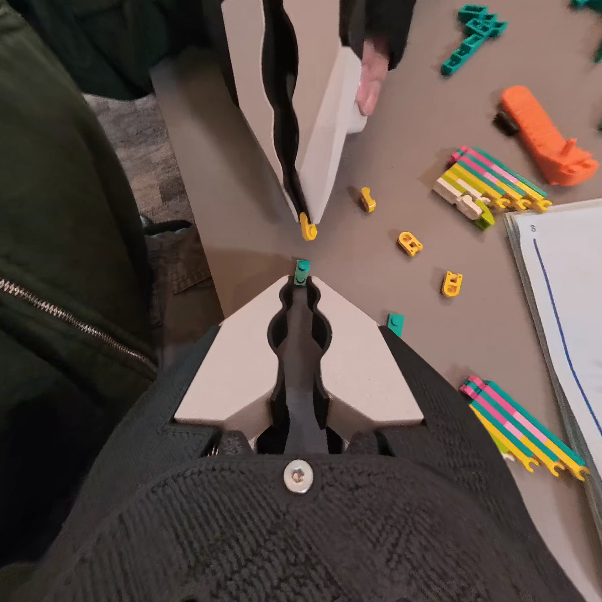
- what's the gap in depth from pixel (572,537) to pixel (481,72)
A) 3.2 cm B) 5.3 cm C) 8.7 cm
- B
- What's the camera depth reading for the grey counter at (407,114)?
A) 29.7 cm B) 16.9 cm C) 52.0 cm D) 9.7 cm
- B
- How far from the teal plate at (300,273) is the grey counter at (407,114)?
A) 6.4 cm B) 9.2 cm C) 18.7 cm D) 13.1 cm
- D
- Camera-to-teal plate at (300,273) range?
A) 15.3 cm B) 33.2 cm
- A
- Are the camera and pixel (372,2) more than 20 cm apart?
A) Yes B) No
- B
